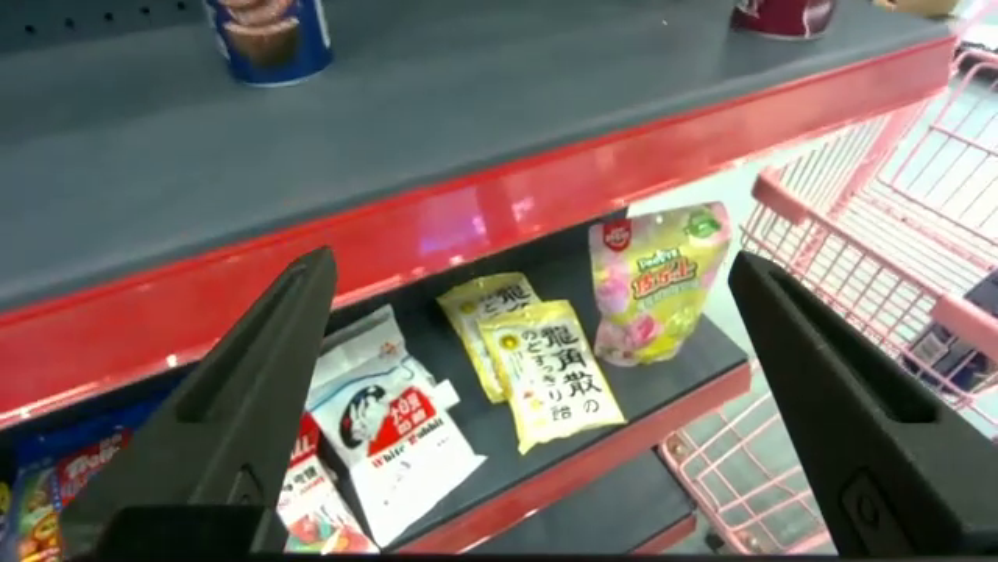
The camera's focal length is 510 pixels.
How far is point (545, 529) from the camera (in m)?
0.912
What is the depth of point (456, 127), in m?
0.273
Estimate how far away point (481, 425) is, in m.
0.612
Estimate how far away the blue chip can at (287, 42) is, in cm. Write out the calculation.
Physical size ≈ 6.5 cm
Edges: (219, 42), (329, 42)
Size in pixels = 329 − 219 = 110 px
Distance = focal length × physical size / size in pixels = 510 × 6.5 / 110 = 30.1 cm
